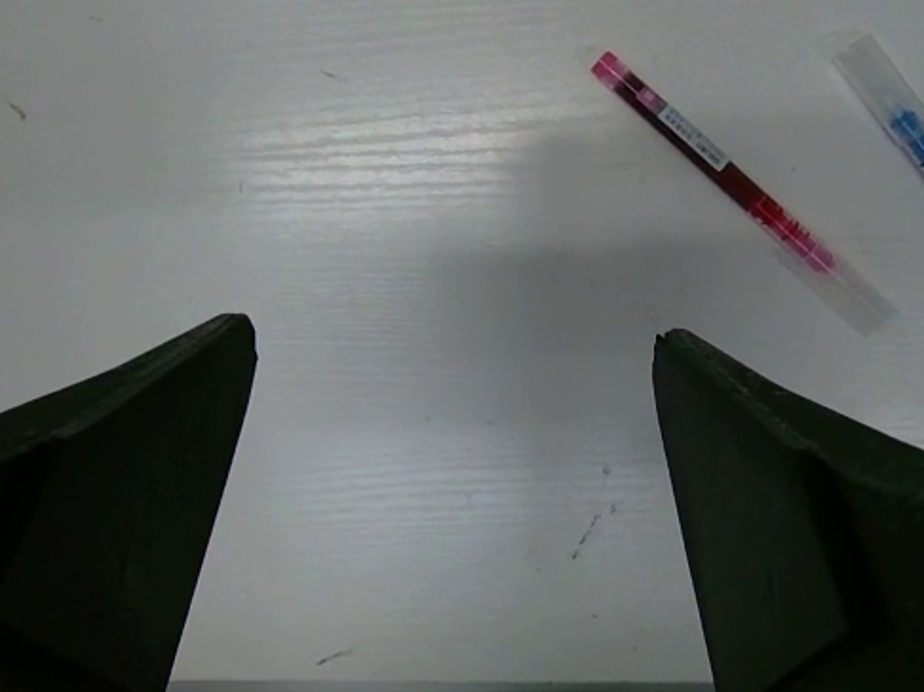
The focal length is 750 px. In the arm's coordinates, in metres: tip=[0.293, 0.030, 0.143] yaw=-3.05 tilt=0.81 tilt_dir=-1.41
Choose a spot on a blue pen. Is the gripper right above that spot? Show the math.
Blue pen: pixel (862, 61)
Spot straight below the gripper: (490, 272)
Gap right in the image ≈ 0.133 m
Gap up in the image ≈ 0.077 m
Image right, in the arm's axes = (cos(yaw), sin(yaw)) = (cos(-3.05), sin(-3.05)) = (-0.996, -0.091)
Image up, in the arm's axes = (-sin(yaw), cos(yaw)) = (0.091, -0.996)
Move = gap right * image right + gap up * image up = 0.133 * (-0.996, -0.091) + 0.077 * (0.091, -0.996) = (-0.125, -0.089) m
New position = tip + move = (0.293, 0.030) + (-0.125, -0.089) = (0.168, -0.059) m
Distance to move = sqrt((-0.125)^2 + (-0.089)^2) = 0.153 m
Lined up (within 0.02 m)? 0.153 >= 0.02, so no
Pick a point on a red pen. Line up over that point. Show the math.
Red pen: pixel (827, 274)
Spot straight below the gripper: (490, 272)
Gap right in the image ≈ 0.125 m
Gap up in the image ≈ 0.001 m
Image right, in the arm's axes = (cos(yaw), sin(yaw)) = (cos(-3.05), sin(-3.05)) = (-0.996, -0.091)
Image up, in the arm's axes = (-sin(yaw), cos(yaw)) = (0.091, -0.996)
Move = gap right * image right + gap up * image up = 0.125 * (-0.996, -0.091) + 0.001 * (0.091, -0.996) = (-0.124, -0.012) m
New position = tip + move = (0.293, 0.030) + (-0.124, -0.012) = (0.169, 0.018) m
Distance to move = sqrt((-0.124)^2 + (-0.012)^2) = 0.125 m
Lined up before the move (within 0.02 m)? 0.125 >= 0.02, so no
